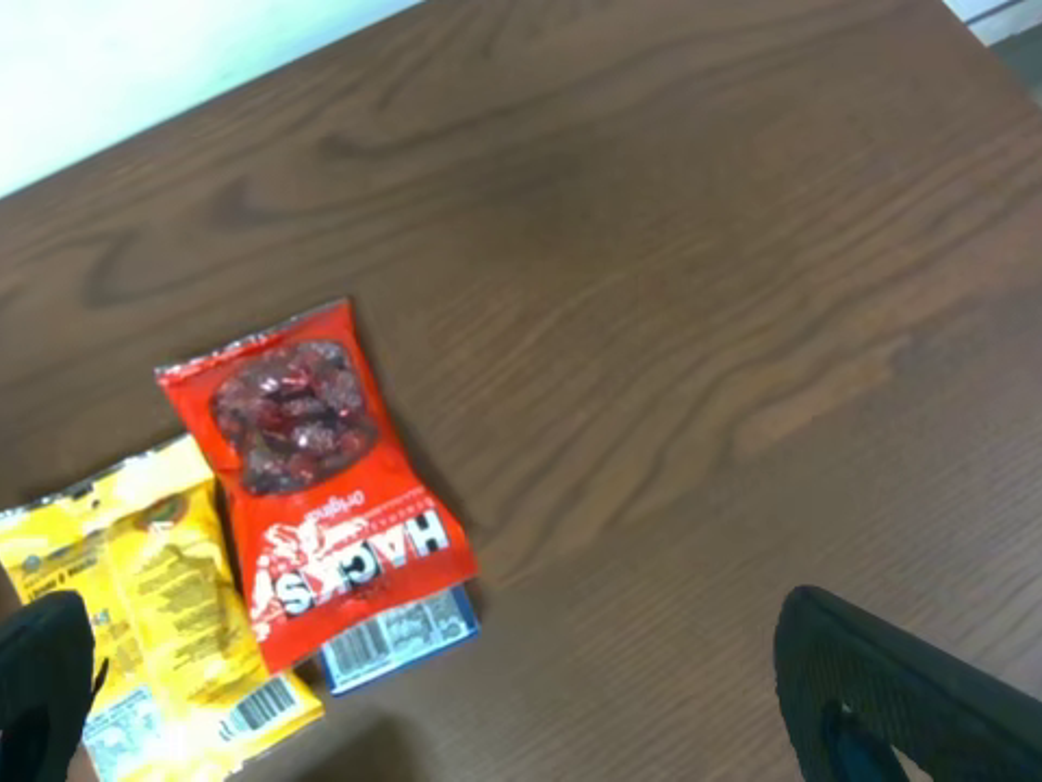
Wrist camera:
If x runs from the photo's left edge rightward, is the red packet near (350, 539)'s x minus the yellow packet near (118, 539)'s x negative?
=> No.
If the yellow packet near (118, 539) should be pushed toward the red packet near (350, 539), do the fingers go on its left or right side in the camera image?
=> Left.
